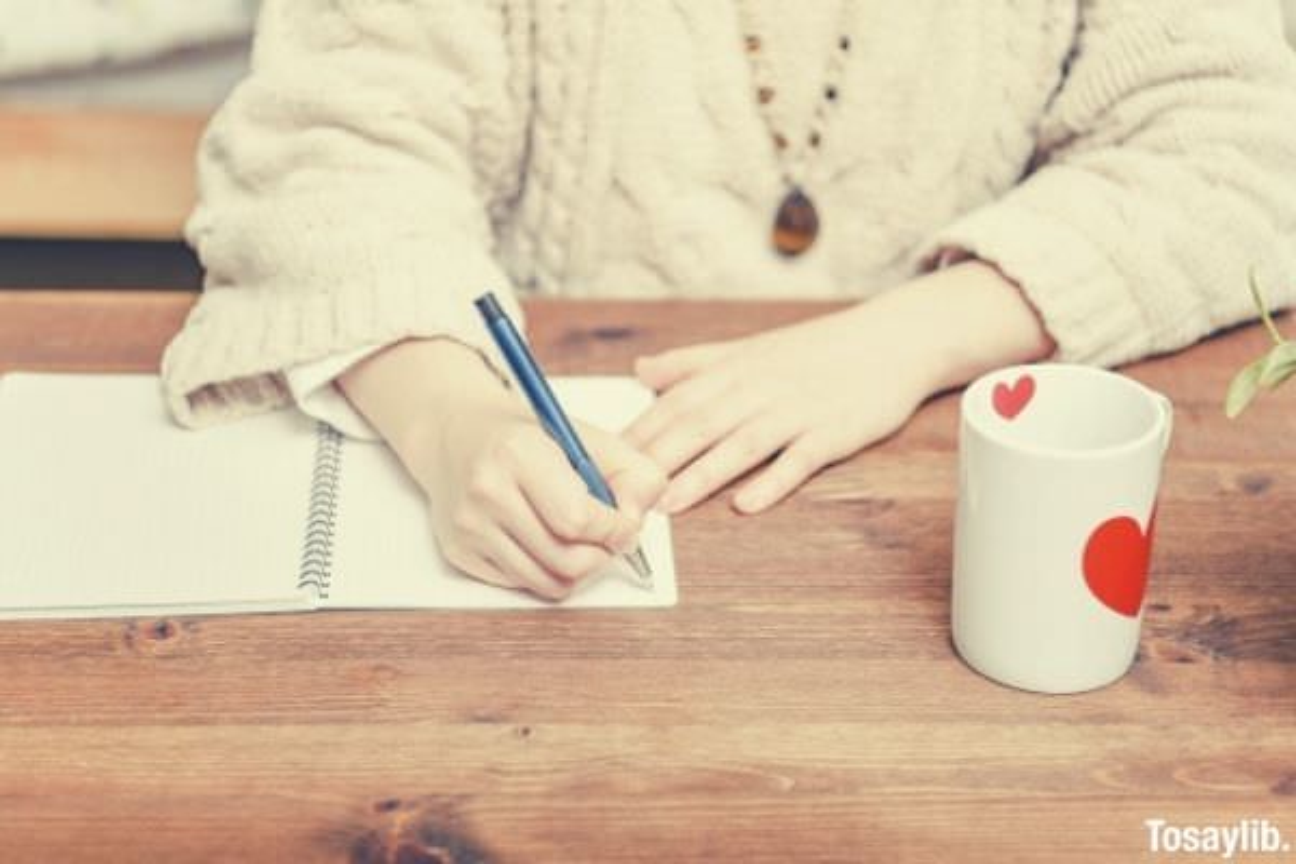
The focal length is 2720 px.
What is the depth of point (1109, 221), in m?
1.245
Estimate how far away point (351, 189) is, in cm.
123.1
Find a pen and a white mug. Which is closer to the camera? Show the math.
Pen: pixel (551, 413), depth: about 107.4 cm
White mug: pixel (1055, 523), depth: about 97.1 cm
Depths: 97.1 < 107.4
Closer: white mug
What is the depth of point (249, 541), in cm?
108.9
